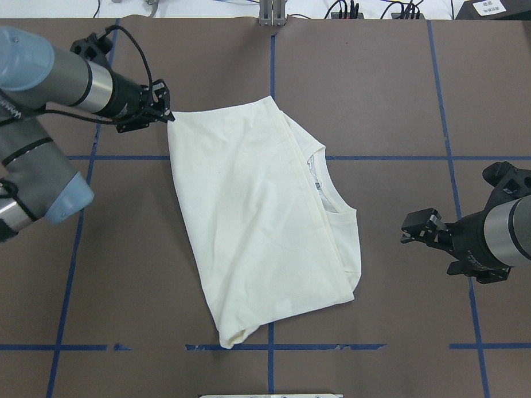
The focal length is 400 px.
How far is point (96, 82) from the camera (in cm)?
56.6
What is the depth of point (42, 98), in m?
0.53
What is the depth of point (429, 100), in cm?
95.7
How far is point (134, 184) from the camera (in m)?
0.87
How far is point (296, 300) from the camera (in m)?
0.78
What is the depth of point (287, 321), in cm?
77.1
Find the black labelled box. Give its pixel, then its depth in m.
(473, 10), 1.114 m
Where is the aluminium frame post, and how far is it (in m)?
(271, 12), 0.995 m
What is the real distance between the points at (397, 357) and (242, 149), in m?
0.53
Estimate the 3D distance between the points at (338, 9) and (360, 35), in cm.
19.9
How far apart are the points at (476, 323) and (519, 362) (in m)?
0.10
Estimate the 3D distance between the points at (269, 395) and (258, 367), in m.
0.06
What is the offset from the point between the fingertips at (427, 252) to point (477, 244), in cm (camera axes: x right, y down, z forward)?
0.2, -2.9, -16.1
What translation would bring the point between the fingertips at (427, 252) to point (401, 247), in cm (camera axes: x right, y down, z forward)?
1.4, 1.1, 18.6
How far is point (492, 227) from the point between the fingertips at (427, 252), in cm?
19.4
